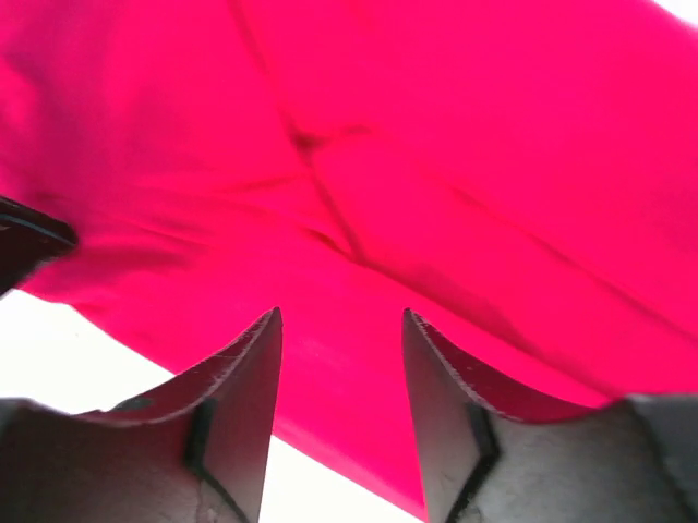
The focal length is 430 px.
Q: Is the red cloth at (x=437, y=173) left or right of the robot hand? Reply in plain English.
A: I'm going with right.
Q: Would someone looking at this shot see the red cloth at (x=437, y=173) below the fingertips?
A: No.
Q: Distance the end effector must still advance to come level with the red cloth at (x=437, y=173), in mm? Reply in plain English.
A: 67 mm or so.
